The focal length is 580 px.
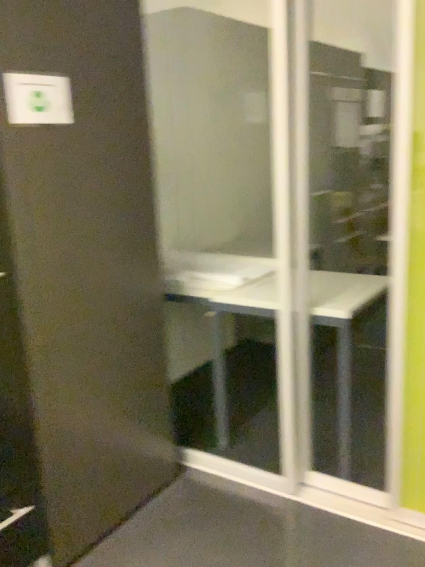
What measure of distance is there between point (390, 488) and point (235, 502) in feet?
1.90

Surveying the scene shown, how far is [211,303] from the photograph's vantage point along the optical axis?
2.51 m

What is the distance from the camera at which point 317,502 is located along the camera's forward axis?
2.25m

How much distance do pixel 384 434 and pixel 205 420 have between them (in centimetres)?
102

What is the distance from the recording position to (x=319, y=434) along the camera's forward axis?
2614mm

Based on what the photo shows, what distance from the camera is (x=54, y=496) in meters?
1.83

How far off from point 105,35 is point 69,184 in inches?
22.5

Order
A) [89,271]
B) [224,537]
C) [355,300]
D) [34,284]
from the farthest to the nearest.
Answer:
1. [355,300]
2. [224,537]
3. [89,271]
4. [34,284]

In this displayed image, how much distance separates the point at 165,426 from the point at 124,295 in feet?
2.20

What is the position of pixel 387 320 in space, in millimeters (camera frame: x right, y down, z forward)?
(633, 132, 2123)

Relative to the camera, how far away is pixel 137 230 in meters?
2.11

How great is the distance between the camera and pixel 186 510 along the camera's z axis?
2.23 meters

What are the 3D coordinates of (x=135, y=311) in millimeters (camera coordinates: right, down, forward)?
(-288, 106, 2170)

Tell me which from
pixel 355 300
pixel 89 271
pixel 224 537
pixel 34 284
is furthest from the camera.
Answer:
pixel 355 300

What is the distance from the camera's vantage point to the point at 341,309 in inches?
87.7

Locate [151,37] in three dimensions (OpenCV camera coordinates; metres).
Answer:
(-0.33, -1.32, 3.07)

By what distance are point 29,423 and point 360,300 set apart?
51.8 inches

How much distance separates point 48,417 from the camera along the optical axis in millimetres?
1800

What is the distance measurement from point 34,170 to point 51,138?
12cm

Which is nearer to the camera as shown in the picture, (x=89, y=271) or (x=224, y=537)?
(x=89, y=271)

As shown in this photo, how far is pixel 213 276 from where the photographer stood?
2720 mm

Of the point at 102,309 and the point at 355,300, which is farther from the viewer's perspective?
the point at 355,300

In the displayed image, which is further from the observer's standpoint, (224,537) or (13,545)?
(224,537)
